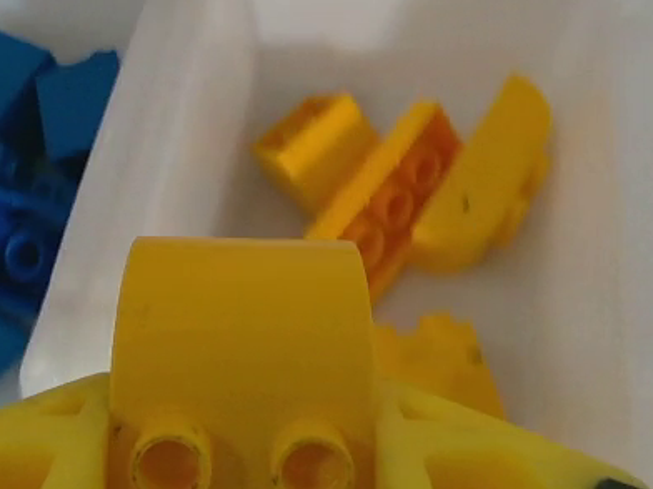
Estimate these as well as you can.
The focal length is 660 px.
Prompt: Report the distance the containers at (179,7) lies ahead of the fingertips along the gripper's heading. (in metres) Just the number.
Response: 0.114

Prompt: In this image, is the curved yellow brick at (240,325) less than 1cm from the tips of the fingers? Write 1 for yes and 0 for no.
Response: 0

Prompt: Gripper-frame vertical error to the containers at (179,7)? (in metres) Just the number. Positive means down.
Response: -0.035

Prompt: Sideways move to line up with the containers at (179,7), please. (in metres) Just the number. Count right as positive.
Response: -0.018

